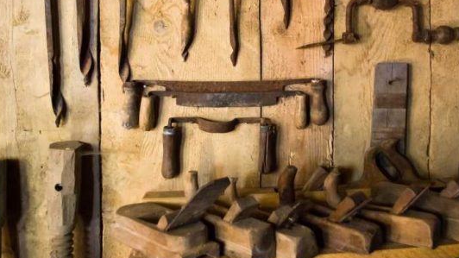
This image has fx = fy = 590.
Query: Determine the distance from the surface at <167, 141> to the hanging metal tool @ <53, 23>. Measure in feet. Answer in JSON.
Result: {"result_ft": 1.2}
Query: Tell me how far it is between the surface at <21, 112> and the tool handle @ <171, 152>. Measure in feet. Answer in JSON.
Result: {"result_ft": 1.2}
Query: How much distance lies between the surface at <344, 157> and the surface at <251, 115>, point to point, in feet? Answer in JSON.
Result: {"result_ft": 0.8}
